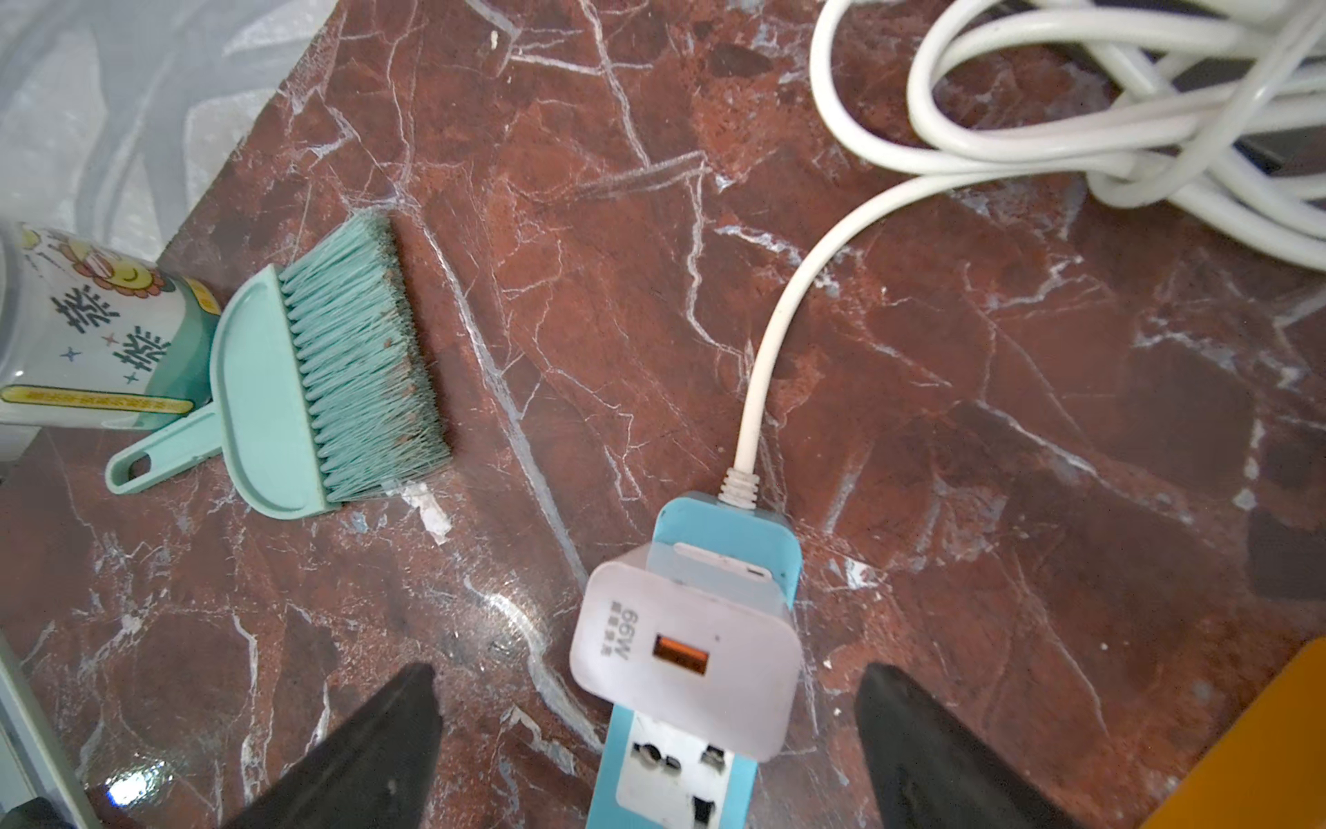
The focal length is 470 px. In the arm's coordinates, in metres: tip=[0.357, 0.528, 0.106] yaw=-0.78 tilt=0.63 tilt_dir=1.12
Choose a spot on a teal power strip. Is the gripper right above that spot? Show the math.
Teal power strip: at (753, 537)
Going straight down, the gripper lands at: (662, 663)
Error right in the image ≈ 0.019 m
Error up in the image ≈ 0.022 m
Image right, in the arm's axes = (cos(yaw), sin(yaw)) = (cos(-0.78), sin(-0.78)) = (0.711, -0.703)
Image up, in the arm's axes = (-sin(yaw), cos(yaw)) = (0.703, 0.711)
Move = error right × image right + error up × image up = 0.019 × (0.711, -0.703) + 0.022 × (0.703, 0.711) = (0.029, 0.002) m
Goal = tip + move = (0.357, 0.528) + (0.029, 0.002) = (0.386, 0.530) m
Length of the move = √(0.029² + 0.002²) = 0.029 m
Lined up (within 0.02 m)? 0.029 ≥ 0.02, so no
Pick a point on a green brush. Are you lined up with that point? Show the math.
Green brush: at (320, 418)
Going straight down, the gripper lands at: (662, 663)
Error right in the image ≈ -0.179 m
Error up in the image ≈ 0.065 m
Image right, in the arm's axes = (cos(yaw), sin(yaw)) = (cos(-0.78), sin(-0.78)) = (0.711, -0.703)
Image up, in the arm's axes = (-sin(yaw), cos(yaw)) = (0.703, 0.711)
Move = error right × image right + error up × image up = -0.179 × (0.711, -0.703) + 0.065 × (0.703, 0.711) = (-0.082, 0.172) m
Goal = tip + move = (0.357, 0.528) + (-0.082, 0.172) = (0.275, 0.700) m
Length of the move = √((-0.082)² + 0.172²) = 0.191 m
Lined up (within 0.02 m)? 0.191 ≥ 0.02, so no
